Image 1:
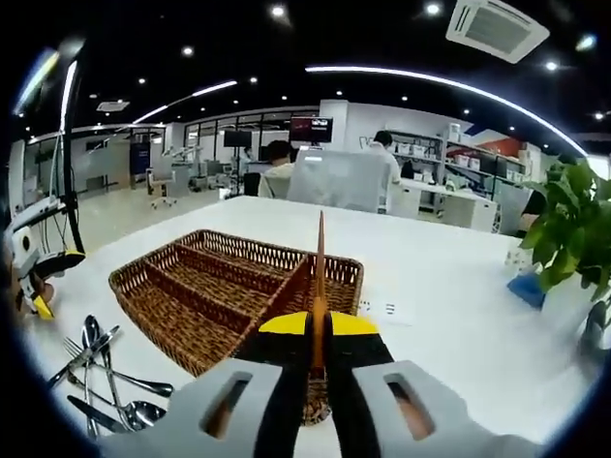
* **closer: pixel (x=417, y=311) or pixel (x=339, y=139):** pixel (x=417, y=311)
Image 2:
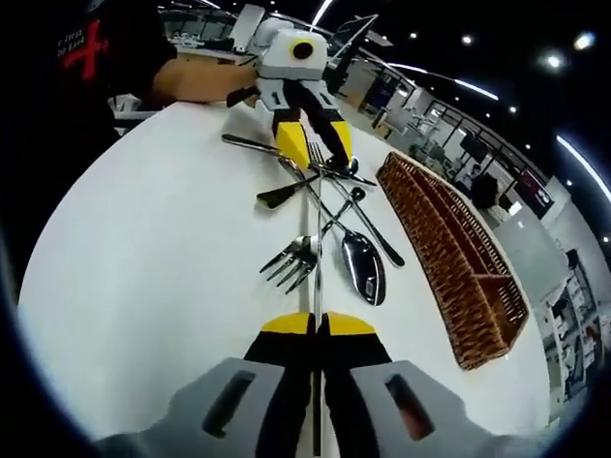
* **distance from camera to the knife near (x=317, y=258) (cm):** 16.0
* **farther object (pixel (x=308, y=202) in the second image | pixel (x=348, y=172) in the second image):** pixel (x=348, y=172) in the second image
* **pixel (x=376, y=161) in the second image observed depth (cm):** 40.8
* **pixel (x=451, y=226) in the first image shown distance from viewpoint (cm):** 68.9
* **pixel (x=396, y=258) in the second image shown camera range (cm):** 20.5
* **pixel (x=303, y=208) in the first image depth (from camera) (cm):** 81.1
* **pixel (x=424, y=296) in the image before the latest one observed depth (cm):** 30.4
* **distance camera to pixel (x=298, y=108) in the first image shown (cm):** 462.9
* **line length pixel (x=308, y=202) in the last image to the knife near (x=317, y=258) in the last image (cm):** 7.7
